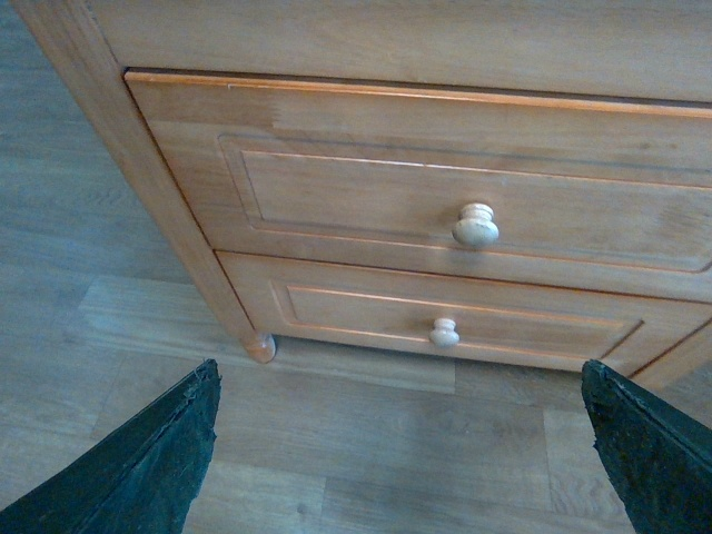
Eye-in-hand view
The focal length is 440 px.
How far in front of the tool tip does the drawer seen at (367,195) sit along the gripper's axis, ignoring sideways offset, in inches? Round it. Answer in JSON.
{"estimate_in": 7}
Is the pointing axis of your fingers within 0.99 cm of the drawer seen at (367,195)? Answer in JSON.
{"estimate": false}
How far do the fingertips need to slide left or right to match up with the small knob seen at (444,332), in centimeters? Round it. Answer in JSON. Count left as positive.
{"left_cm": -6}
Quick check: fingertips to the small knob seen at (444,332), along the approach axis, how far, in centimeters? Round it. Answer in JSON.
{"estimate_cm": 21}
